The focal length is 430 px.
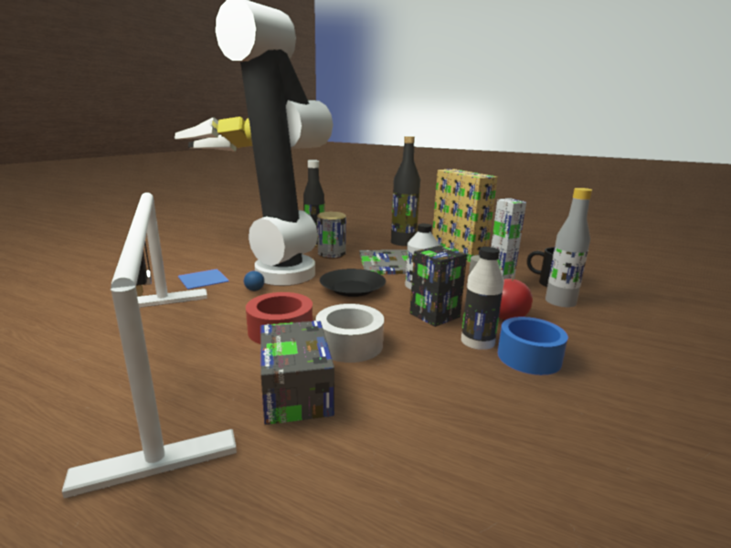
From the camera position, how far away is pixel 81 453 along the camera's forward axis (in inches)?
18.28

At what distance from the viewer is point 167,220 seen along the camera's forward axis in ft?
4.761

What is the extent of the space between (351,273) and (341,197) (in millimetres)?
1020

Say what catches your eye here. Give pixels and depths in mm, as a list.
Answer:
- bottle (482, 301): 665 mm
- tile (203, 279): 947 mm
- ball (254, 280): 872 mm

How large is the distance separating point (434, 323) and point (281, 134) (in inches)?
19.06

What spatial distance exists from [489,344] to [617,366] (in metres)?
0.191

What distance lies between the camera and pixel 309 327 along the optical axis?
599mm

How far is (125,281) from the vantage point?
1.246 feet

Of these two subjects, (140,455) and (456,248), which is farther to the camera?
(456,248)

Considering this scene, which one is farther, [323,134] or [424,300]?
[323,134]

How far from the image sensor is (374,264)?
41.16 inches

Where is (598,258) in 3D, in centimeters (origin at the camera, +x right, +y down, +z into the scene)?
(63.4, -4.1, 116.4)

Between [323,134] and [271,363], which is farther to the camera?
[323,134]

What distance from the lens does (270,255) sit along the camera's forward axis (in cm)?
91.4

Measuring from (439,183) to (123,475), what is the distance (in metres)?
0.970

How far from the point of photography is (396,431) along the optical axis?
50.8 cm

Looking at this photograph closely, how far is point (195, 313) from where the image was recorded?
2.594ft

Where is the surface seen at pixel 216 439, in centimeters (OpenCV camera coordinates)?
(-16.5, 18.3, 47.2)
